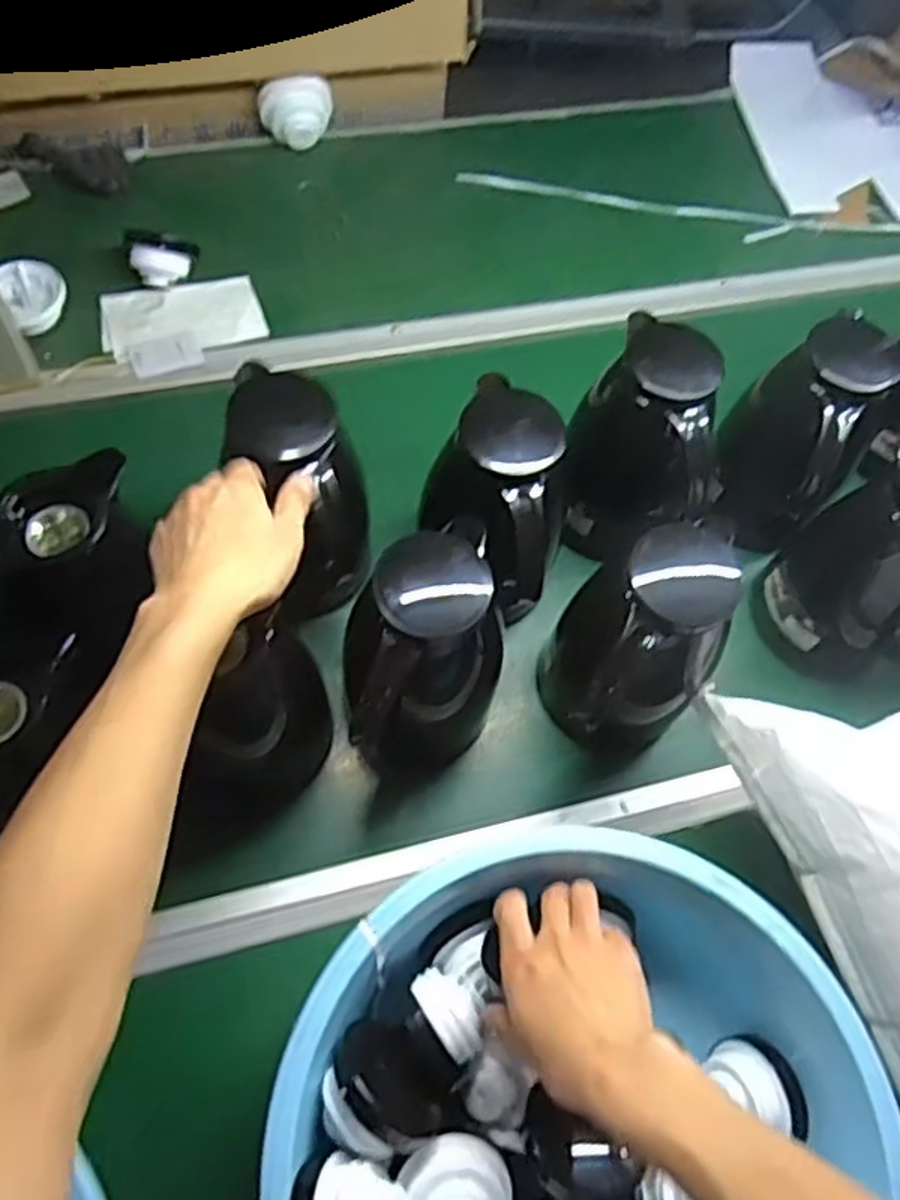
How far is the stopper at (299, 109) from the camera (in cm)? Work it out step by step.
Opposite edges: (257, 110), (333, 110)
Real span ≈ 9.3 cm
Span in the image = 333 - 257 = 76 px
Focal length ≈ 850 px
Distance = focal length × real span / span in the image = 850 × 9.3 / 76 = 104.0 cm
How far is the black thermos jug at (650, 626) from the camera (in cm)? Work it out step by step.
Opposite edges: (721, 534), (566, 735)
Real span ≈ 20.1 cm
Span in the image = √((721 - 566)² + (735 - 534)²) = 254 px
Distance = focal length × real span / span in the image = 850 × 20.1 / 254 = 67.3 cm
